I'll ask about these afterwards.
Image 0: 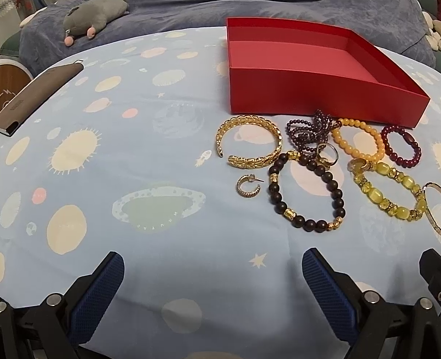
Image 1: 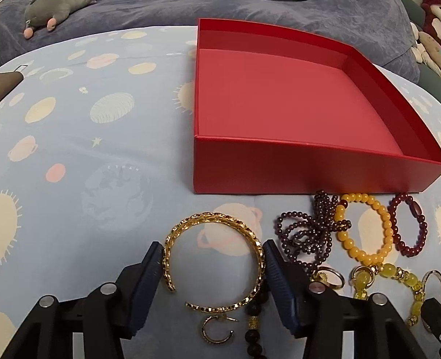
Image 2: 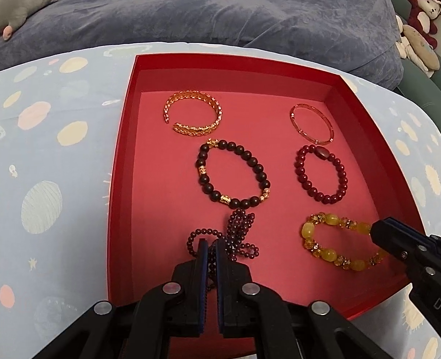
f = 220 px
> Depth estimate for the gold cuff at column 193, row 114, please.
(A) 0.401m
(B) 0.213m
B
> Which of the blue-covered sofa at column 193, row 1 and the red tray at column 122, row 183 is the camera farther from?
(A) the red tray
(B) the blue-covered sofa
B
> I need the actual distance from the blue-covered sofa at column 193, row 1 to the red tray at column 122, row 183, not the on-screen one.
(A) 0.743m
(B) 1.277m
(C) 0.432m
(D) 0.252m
A
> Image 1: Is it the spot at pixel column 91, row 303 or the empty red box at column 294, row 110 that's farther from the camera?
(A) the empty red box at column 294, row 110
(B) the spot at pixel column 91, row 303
A
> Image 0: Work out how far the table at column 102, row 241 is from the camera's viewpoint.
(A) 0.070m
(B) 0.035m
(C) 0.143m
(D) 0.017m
C
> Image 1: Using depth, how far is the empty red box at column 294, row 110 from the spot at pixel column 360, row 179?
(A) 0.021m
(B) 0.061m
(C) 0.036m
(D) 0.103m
D
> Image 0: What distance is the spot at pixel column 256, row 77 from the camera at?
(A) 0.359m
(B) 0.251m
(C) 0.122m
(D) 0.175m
D
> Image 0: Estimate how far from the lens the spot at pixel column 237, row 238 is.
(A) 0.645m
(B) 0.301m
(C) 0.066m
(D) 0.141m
D
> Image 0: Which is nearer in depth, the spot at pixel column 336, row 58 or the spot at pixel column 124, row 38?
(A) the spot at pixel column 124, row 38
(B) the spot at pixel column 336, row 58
B
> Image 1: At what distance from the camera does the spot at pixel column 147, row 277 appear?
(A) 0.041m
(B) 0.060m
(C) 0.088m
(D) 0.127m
C
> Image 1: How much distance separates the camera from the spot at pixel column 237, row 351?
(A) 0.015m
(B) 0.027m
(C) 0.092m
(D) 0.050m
C
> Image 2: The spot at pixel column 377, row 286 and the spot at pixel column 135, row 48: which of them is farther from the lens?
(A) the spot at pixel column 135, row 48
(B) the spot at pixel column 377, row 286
A
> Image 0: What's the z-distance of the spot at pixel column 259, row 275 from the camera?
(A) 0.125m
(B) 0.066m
A
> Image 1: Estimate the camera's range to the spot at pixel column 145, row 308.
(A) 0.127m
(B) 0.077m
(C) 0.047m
B
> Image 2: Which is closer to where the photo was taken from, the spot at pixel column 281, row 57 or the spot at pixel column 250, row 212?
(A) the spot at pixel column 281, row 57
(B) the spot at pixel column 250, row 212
B
